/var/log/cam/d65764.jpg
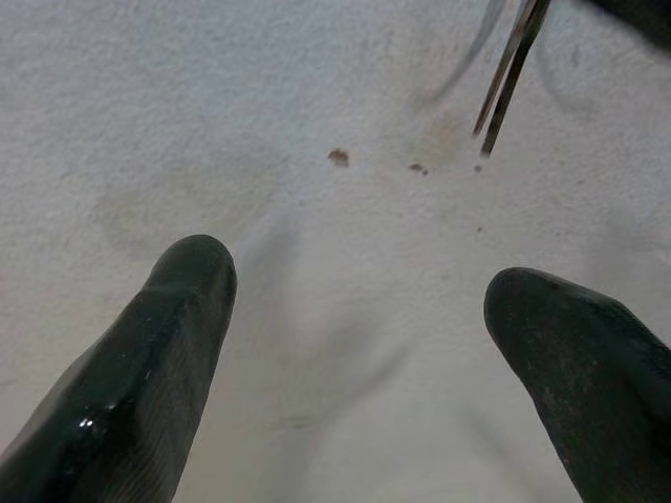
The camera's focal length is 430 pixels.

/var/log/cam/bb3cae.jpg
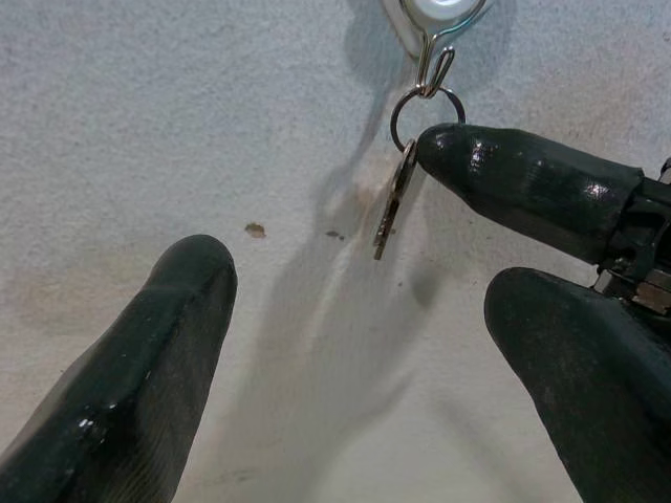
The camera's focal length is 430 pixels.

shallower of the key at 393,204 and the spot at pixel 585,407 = the spot at pixel 585,407
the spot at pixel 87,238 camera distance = 16 centimetres
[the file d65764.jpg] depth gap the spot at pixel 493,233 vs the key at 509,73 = 5 centimetres
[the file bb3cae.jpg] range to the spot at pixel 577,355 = 7 centimetres
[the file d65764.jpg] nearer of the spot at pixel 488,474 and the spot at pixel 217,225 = the spot at pixel 217,225
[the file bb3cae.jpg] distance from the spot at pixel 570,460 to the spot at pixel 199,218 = 14 centimetres
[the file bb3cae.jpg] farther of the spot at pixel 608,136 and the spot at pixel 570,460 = the spot at pixel 608,136
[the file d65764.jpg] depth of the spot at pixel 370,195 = 18 centimetres
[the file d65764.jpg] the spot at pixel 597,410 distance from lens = 7 centimetres
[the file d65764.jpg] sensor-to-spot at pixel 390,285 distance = 22 centimetres
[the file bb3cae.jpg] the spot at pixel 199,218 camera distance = 16 centimetres
